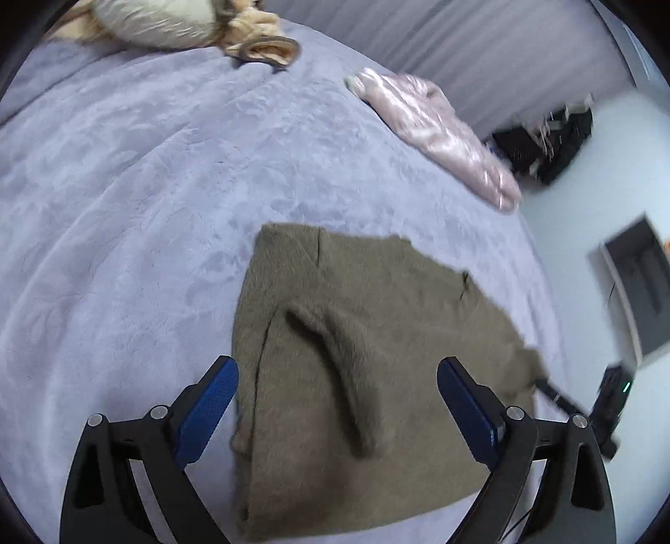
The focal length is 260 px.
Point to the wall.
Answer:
(593, 178)

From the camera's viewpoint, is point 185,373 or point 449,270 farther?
point 449,270

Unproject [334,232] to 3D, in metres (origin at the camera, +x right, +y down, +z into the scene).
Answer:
(-0.003, -0.054, 0.254)

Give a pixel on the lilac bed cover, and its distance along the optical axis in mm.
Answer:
(126, 209), 142 mm

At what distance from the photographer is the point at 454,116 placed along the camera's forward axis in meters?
0.826

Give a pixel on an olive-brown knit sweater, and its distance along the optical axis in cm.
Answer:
[377,335], 21.7 cm

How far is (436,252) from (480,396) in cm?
28.6

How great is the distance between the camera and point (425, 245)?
0.327m

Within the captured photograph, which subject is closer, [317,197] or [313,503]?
[313,503]

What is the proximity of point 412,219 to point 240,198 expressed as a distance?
22.7 centimetres

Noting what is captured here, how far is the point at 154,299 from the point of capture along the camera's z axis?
0.458 feet

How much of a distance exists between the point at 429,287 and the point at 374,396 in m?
0.168

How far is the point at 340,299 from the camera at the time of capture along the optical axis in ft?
0.697

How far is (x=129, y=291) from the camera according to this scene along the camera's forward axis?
0.427 feet

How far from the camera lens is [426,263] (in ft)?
1.004

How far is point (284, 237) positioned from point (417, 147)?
0.463 m

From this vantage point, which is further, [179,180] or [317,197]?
[317,197]

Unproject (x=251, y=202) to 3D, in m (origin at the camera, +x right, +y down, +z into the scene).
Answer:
(-0.078, -0.075, 0.215)

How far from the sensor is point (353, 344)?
0.174 meters

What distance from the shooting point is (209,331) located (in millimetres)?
155
